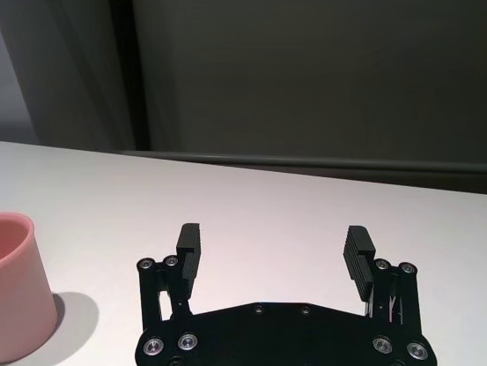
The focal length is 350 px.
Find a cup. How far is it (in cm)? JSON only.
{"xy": [3, 286], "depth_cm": 20.4}
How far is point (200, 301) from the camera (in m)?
0.280
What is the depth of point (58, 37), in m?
0.654
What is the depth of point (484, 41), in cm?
76.5
